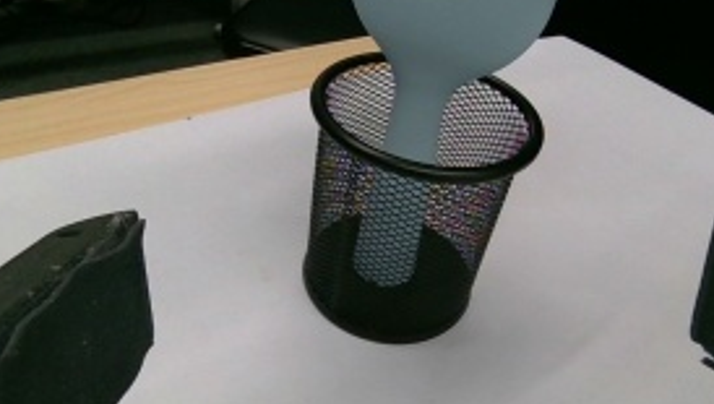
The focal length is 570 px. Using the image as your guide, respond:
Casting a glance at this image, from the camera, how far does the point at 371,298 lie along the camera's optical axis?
0.777 feet

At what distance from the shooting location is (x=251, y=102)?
0.43 m

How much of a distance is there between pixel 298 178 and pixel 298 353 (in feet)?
0.40

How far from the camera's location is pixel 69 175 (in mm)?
312

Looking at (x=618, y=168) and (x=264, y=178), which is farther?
(x=618, y=168)

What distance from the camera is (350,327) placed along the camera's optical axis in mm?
251

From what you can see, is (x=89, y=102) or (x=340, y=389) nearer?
(x=340, y=389)

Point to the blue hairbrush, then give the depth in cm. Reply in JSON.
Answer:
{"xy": [446, 9], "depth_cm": 18.3}

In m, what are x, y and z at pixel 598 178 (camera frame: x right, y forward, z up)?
(0.164, 0.377, 0.016)

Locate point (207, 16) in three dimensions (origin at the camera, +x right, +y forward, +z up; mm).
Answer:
(-512, 2006, 634)

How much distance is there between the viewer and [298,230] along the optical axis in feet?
0.98

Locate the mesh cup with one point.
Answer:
[418, 233]

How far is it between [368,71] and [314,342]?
120 millimetres

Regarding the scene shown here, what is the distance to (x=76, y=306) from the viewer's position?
77mm

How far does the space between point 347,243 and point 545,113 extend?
0.27 metres

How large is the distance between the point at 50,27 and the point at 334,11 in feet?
3.74

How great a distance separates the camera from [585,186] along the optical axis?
0.37m

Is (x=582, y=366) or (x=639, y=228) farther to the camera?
(x=639, y=228)

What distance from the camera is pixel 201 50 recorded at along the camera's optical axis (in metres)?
1.81
